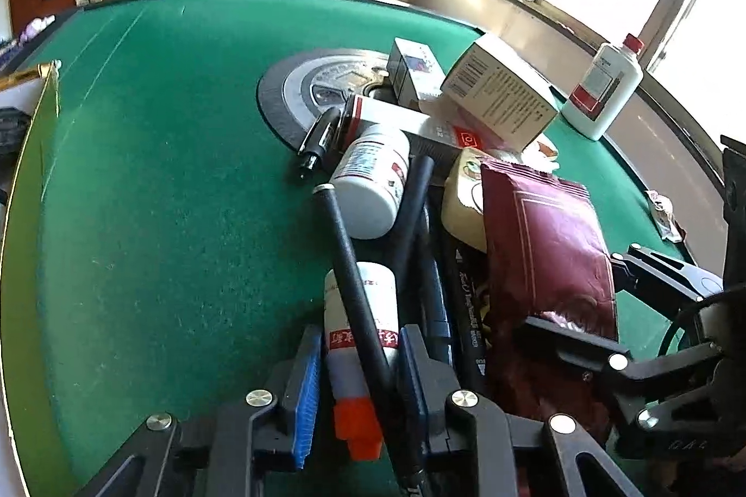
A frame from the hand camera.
The white bottle at (370, 177) needs to end up where the red pouch at (551, 270) is; how far left/right, up/down and forward/back should it go by the camera's axes? Report lengths in centimetres.
right: 7.5 cm, then down: 3.9 cm, then back: 1.5 cm

width of the white bottle at (370, 177) more than 8 cm? Write 1 for yes and 0 for no.
0

